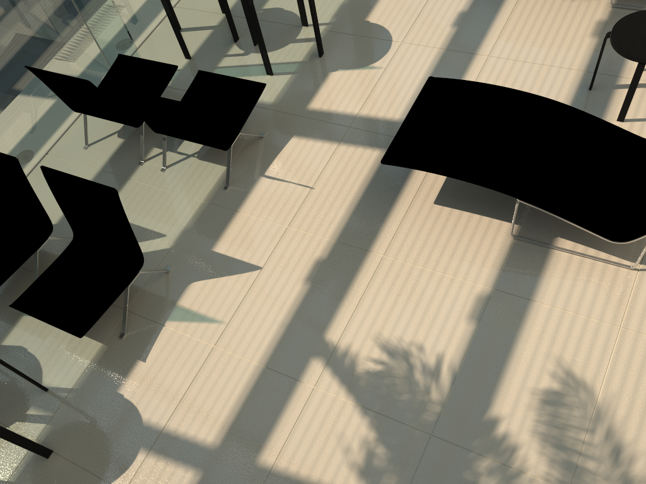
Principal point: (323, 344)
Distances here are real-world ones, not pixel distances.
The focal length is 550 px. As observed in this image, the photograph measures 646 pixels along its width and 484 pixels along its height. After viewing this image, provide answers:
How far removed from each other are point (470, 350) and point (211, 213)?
2376 millimetres

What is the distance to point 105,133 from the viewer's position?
17.1 ft

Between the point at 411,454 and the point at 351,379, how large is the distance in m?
0.63

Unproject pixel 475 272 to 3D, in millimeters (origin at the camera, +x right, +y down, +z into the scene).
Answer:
(1068, -503, 3854)

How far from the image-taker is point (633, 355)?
11.2ft

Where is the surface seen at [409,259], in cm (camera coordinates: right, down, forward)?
(63, -61, 400)

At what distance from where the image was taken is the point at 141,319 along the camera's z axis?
416cm

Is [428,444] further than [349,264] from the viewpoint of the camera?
No

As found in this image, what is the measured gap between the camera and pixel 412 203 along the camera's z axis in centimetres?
423

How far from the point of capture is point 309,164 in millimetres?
4592

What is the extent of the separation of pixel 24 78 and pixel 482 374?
15.1 ft

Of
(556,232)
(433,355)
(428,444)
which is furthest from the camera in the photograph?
(556,232)

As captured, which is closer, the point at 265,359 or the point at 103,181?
the point at 265,359

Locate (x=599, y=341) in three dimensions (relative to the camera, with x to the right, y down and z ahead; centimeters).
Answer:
(174, -1, 348)

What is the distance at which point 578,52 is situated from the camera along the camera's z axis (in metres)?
4.66

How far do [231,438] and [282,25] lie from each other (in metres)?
4.29

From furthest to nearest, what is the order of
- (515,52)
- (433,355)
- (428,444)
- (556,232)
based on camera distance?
(515,52)
(556,232)
(433,355)
(428,444)

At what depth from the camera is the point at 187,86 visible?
534cm

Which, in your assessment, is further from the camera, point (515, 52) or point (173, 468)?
point (515, 52)

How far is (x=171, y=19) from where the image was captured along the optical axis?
517 cm

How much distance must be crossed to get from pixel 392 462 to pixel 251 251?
1.97 meters

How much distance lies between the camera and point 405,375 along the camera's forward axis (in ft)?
11.8

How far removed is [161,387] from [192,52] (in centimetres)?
369
